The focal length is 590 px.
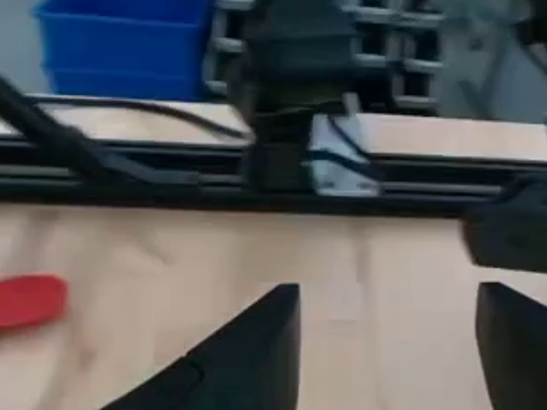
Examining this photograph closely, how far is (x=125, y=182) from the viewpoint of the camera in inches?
18.79

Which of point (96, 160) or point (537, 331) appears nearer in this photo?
point (537, 331)

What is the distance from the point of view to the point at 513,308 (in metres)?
0.089

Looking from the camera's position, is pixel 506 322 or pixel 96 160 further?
pixel 96 160

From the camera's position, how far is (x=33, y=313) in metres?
0.376

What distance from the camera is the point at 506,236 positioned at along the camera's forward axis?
17.8 centimetres

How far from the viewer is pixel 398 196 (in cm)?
48.5

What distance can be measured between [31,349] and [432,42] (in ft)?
6.490

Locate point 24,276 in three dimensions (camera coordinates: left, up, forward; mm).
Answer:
(162, -47, 400)

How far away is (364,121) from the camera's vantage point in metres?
0.609

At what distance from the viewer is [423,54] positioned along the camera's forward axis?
2.117 m

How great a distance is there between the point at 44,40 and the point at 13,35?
754mm

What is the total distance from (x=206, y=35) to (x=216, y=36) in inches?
1.52

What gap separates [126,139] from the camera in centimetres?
56.4

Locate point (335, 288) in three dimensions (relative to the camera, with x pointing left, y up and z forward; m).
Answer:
(-0.046, -0.061, 0.422)

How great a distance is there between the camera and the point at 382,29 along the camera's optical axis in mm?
2055

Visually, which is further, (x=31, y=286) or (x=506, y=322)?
(x=31, y=286)

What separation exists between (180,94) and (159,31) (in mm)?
222

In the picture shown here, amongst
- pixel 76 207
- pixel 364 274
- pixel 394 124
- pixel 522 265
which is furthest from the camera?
pixel 394 124

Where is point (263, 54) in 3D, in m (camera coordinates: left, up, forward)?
(0.006, 0.103, 0.405)

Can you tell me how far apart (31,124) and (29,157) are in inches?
2.54

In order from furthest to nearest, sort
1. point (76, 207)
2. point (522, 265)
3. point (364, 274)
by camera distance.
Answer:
point (76, 207)
point (364, 274)
point (522, 265)

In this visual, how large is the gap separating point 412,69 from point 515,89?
79.7 cm
